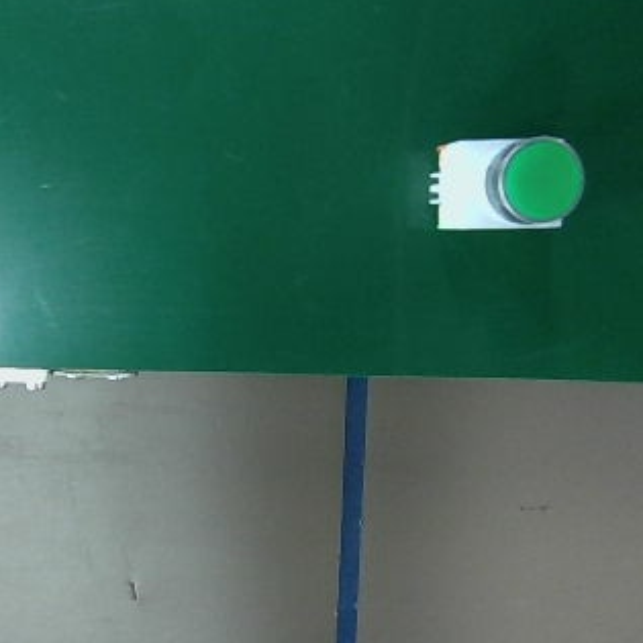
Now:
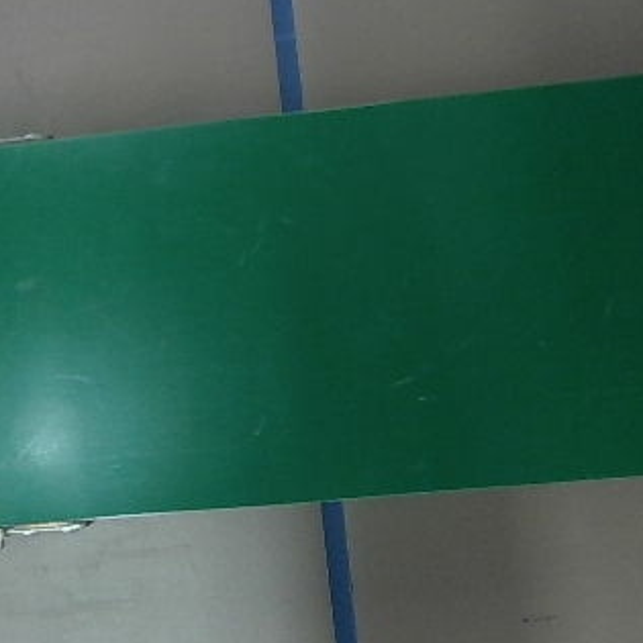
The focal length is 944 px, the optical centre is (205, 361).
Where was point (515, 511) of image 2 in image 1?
[531, 403]
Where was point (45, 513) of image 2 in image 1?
[92, 358]
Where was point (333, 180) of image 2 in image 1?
[434, 47]
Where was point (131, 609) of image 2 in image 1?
[144, 462]
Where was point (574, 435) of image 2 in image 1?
[624, 336]
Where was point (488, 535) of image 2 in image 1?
[502, 424]
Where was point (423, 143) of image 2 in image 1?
[530, 21]
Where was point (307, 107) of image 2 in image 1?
out of view
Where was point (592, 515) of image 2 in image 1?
[602, 415]
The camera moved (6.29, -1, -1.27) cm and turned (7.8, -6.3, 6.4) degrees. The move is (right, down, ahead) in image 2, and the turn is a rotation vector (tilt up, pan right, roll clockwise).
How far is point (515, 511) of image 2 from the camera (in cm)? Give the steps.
Match in image 1: (531, 403)
Lens distortion: small
With the camera's turn undone = (531, 403) rotated by (-7.8, 6.3, -6.4) degrees = (668, 493)
Shift in x = 668 − 515 = 153 px
Pixels from centre = 668 − 205 = 463 px
Depth = (focal length × move right − pixels from centre × move ahead) / shift = (944 × 6.29 − 463 × (-1.27)) / 153 = (5937.76 − (-588.01)) / 153 = 6525.77 / 153 = 42.7 cm
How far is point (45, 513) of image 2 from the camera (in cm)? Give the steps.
Match in image 1: (92, 358)
Lens distortion: small
With the camera's turn undone = (92, 358) rotated by (-7.8, 6.3, -6.4) degrees = (203, 494)
Shift in x = 203 − 45 = 158 px
Pixels from centre = 203 − 205 = -2 px
Depth = (focal length × move right − pixels from centre × move ahead) / shift = (944 × 6.29 − (-2) × (-1.27)) / 158 = (5937.76 − 2.54) / 158 = 5935.22 / 158 = 37.6 cm
